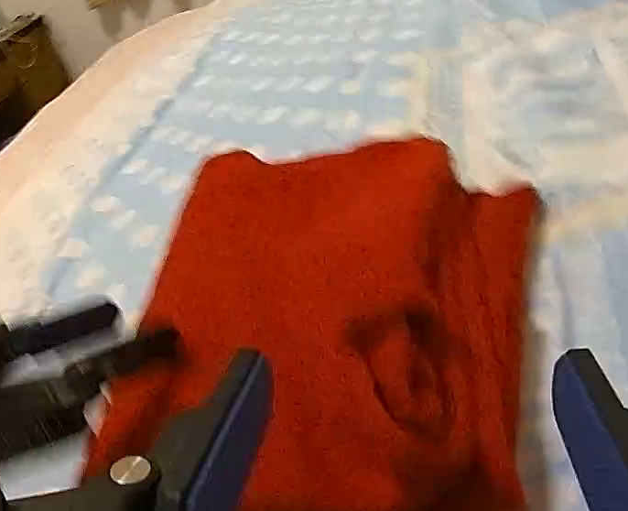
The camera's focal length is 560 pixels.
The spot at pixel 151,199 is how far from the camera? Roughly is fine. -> 53 cm
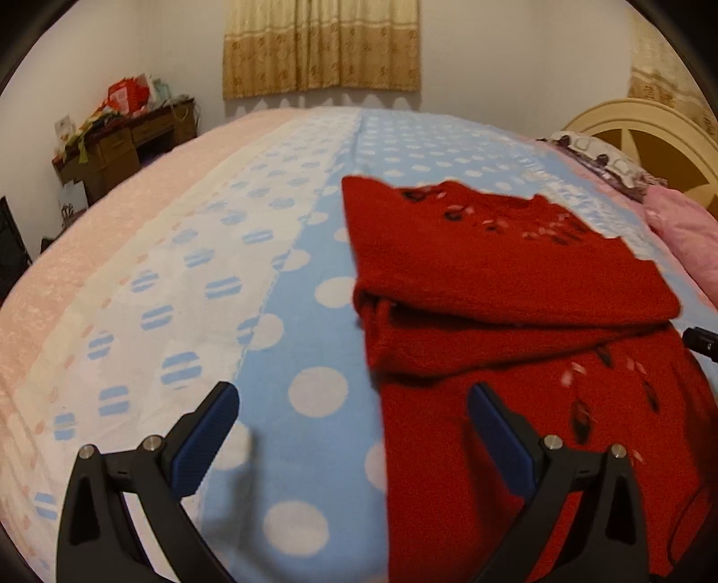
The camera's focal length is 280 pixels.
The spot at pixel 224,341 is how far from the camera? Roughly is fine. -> 16 cm
